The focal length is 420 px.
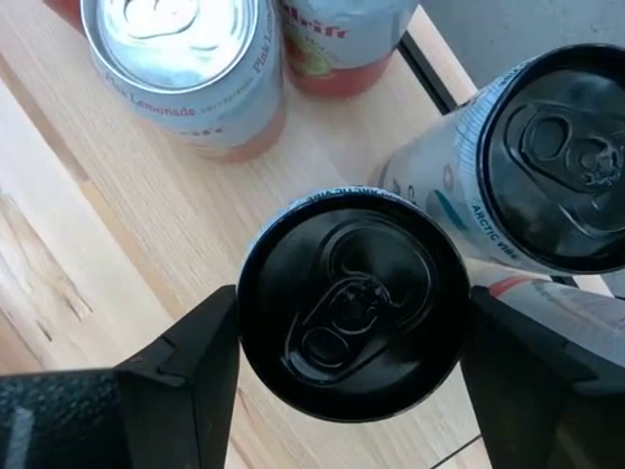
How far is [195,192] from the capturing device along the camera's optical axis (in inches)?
9.92

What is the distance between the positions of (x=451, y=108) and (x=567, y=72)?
0.167 metres

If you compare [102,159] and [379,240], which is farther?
[102,159]

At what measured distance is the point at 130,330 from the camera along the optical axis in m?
0.298

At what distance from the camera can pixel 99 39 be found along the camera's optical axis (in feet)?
0.442

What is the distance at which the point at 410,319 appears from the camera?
0.315 feet

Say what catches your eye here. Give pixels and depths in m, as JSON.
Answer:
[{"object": "pink lemonade can", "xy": [185, 65], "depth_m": 0.135}]

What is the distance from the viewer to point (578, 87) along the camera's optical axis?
103mm

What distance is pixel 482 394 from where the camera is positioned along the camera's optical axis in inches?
3.39

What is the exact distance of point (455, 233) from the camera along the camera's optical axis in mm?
126

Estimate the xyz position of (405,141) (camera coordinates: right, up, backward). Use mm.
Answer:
(56, 56, -253)

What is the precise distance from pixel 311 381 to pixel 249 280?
2.7 cm

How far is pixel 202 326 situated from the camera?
0.080 m

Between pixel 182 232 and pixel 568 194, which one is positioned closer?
pixel 568 194

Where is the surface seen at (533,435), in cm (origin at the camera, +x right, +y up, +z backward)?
(3.7, -3.4, -7.1)

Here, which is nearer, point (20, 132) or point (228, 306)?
point (228, 306)

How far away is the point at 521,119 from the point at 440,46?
0.192 meters

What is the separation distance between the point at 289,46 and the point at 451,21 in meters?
1.066
